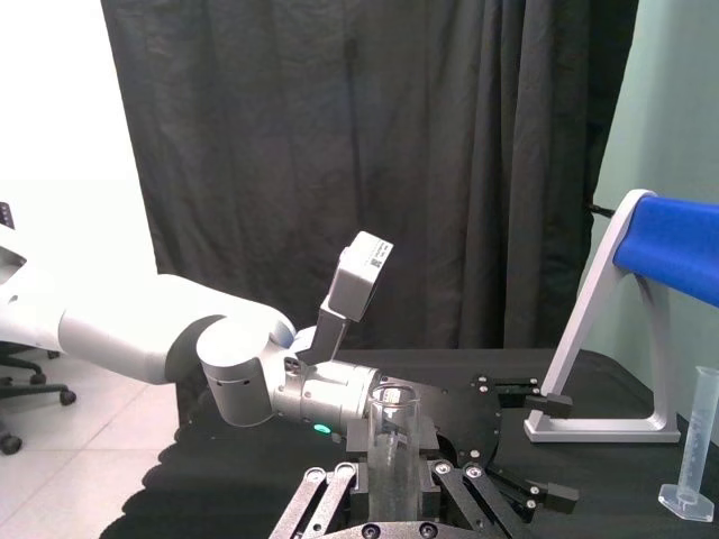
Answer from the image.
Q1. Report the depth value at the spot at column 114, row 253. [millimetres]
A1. about 2026 millimetres

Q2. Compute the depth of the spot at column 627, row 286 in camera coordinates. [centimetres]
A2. about 115.9 centimetres

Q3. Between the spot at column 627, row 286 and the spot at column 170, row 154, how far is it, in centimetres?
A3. about 129.9 centimetres

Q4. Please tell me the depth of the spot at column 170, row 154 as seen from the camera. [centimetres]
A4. about 124.1 centimetres

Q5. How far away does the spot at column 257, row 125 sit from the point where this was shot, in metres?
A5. about 1.173 metres

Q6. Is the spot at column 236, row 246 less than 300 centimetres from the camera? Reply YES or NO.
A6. YES

